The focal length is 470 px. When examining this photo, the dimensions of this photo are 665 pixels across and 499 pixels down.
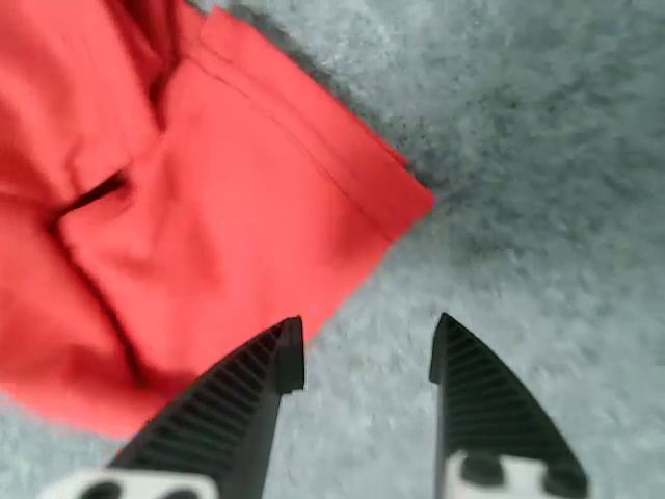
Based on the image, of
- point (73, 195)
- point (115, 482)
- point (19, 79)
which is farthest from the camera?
point (73, 195)

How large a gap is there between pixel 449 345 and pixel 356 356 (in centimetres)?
5.9

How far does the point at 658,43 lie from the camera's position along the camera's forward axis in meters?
0.128

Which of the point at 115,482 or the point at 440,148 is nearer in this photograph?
the point at 115,482

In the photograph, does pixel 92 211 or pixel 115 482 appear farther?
pixel 92 211

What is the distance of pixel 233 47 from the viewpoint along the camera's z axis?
14.7 cm

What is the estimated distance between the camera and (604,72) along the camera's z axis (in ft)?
0.435

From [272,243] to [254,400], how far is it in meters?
0.069

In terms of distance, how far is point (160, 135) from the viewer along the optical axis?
6.05 inches

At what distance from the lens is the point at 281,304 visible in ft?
0.535

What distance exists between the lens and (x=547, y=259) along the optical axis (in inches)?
5.72

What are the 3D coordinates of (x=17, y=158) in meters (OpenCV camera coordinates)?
(-0.095, -0.028, 0.143)

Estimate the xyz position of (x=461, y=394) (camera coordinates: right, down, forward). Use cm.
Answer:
(2.7, 2.9, 9.6)

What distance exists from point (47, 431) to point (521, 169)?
0.730ft

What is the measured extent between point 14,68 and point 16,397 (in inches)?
4.19

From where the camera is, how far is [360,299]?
0.163m

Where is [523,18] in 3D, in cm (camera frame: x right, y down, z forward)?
(5.5, -6.7, 13.6)

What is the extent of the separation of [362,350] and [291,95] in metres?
0.089

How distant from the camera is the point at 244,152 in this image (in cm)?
15.3

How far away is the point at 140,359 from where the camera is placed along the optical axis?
0.174 metres

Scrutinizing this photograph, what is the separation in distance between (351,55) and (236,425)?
11.5 cm

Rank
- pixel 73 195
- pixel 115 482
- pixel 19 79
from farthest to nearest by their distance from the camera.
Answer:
1. pixel 73 195
2. pixel 19 79
3. pixel 115 482

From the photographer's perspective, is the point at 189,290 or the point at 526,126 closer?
the point at 526,126
